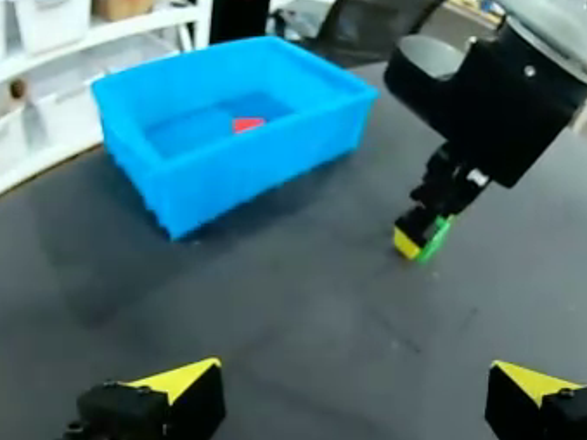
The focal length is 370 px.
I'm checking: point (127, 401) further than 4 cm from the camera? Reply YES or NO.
YES.
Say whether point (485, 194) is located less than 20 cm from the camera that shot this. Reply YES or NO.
NO.
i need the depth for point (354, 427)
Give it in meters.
About 0.186 m.
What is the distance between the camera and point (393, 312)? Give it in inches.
About 9.7 in.
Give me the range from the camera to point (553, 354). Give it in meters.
About 0.228 m.
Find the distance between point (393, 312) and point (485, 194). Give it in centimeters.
About 20.9 cm.
